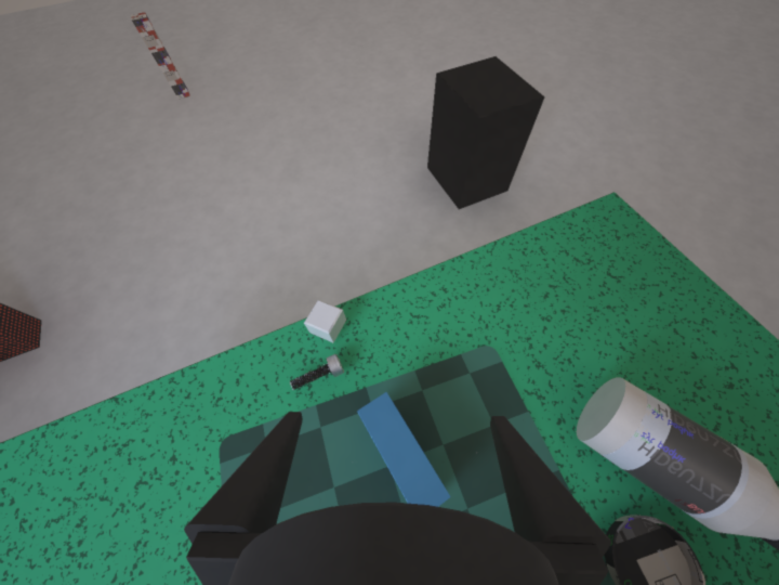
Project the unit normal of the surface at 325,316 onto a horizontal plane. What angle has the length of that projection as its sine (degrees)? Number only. 0
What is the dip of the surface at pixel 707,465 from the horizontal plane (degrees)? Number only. 12
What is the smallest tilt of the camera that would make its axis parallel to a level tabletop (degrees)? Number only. 61
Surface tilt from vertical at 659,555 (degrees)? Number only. 90
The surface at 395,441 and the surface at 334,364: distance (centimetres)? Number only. 9
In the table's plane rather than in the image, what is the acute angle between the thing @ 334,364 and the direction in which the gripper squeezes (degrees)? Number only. 27
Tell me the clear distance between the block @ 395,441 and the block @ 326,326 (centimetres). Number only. 8
